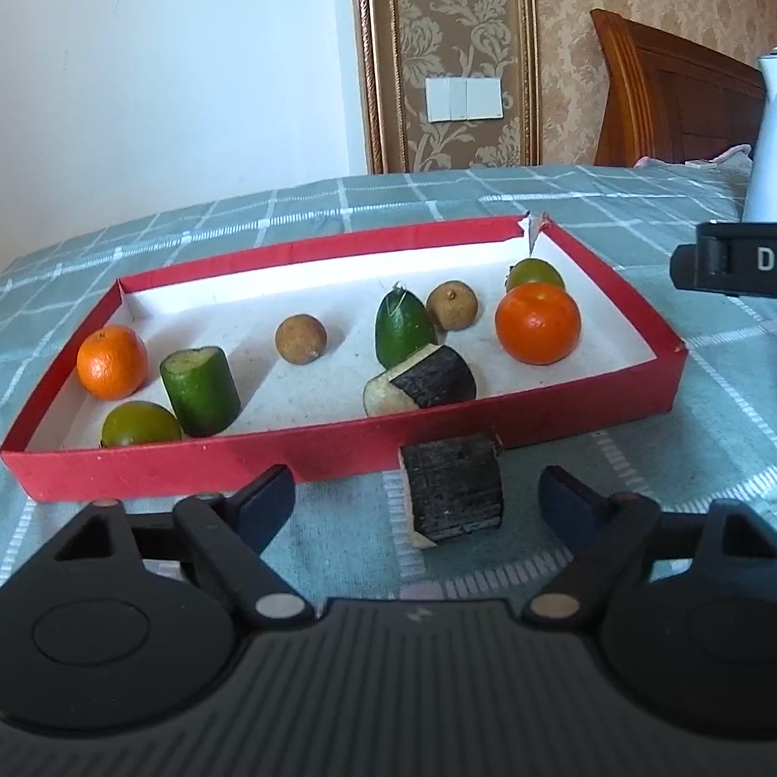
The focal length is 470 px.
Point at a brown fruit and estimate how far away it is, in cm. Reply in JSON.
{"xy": [299, 338], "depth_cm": 23.1}
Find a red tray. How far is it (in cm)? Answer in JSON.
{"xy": [48, 460], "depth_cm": 14.6}
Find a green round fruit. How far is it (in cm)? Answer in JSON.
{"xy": [135, 421], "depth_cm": 16.4}
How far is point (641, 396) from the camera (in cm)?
18.5
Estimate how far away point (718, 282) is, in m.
0.108
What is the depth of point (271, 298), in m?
0.309
